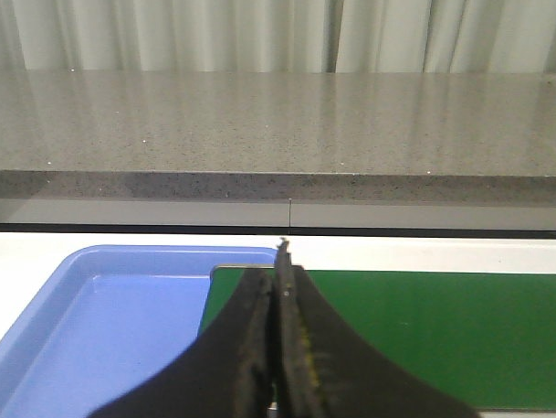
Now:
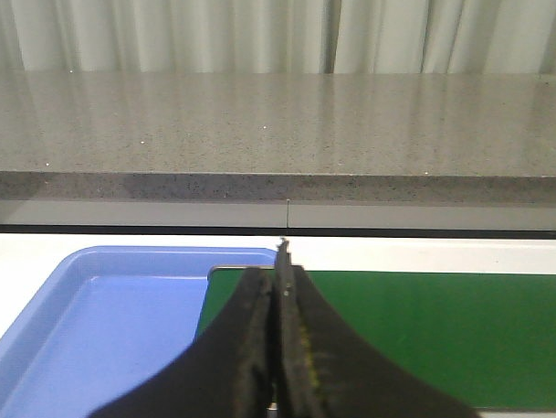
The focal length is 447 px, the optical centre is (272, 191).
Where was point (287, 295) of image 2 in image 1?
on the gripper
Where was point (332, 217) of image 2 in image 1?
[334, 216]
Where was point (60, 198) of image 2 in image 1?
[62, 197]
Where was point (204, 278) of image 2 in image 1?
[205, 277]
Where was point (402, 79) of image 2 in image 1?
[404, 78]
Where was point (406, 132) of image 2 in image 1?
[408, 131]
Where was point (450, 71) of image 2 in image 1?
[453, 71]
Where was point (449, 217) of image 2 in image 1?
[452, 216]
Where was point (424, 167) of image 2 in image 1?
[427, 167]
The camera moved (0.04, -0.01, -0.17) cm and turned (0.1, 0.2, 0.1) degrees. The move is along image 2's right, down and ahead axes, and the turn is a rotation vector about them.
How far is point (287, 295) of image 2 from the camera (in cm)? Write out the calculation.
In image 1: it moves with the camera, so can't triangulate
Depth ≈ 9.2 cm
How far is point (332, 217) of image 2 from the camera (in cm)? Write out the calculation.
In image 1: (334, 216)
Lens distortion: small
With the camera's turn undone = (334, 216) rotated by (-0.1, -0.2, -0.1) degrees = (332, 217)
Disparity in x = 332 − 332 = 0 px, too small to triangulate
Depth ≈ 60.9 cm
